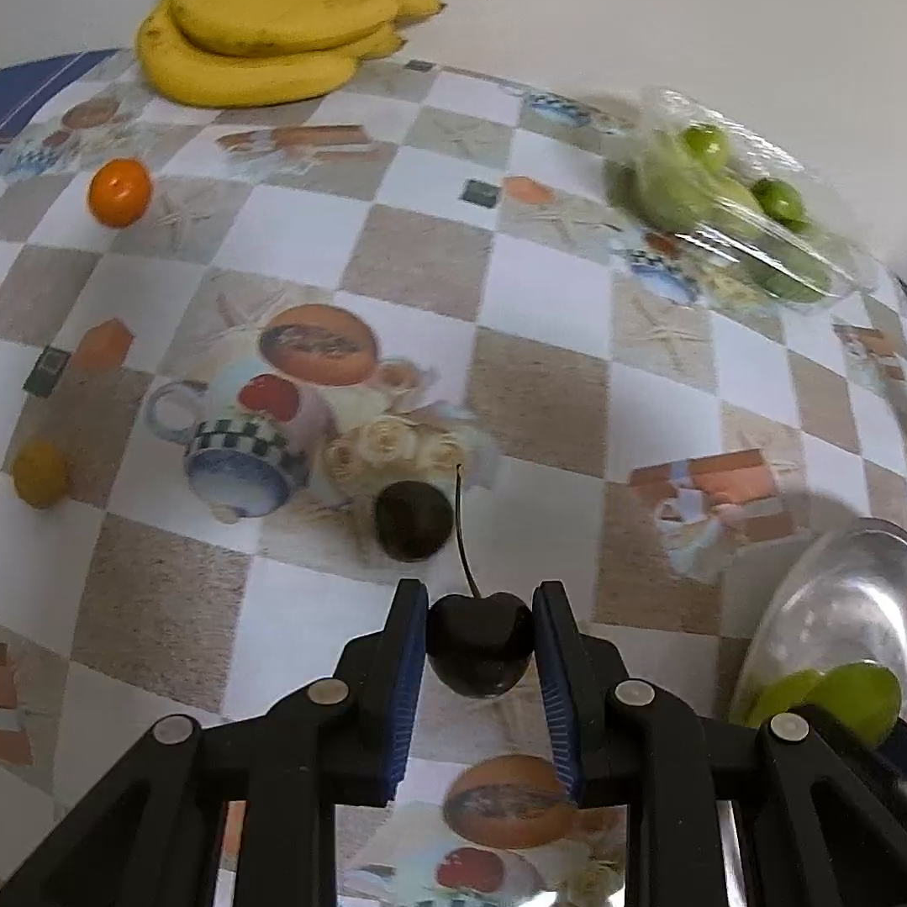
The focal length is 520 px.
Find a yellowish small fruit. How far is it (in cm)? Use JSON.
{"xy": [39, 474], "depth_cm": 14.4}
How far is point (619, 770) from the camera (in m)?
0.064
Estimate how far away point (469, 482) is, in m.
0.204
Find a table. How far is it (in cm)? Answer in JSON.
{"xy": [550, 388], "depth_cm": 22.7}
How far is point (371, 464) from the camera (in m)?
0.197
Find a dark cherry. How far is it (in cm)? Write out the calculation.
Pixel: (413, 520)
Edge pixels: (373, 521), (454, 521)
Size in the image = 454 − 373 = 81 px
True size ≈ 2.8 cm
Distance from the camera = focal length × true size / size in the image = 520 × 2.8 / 81 = 18.0 cm
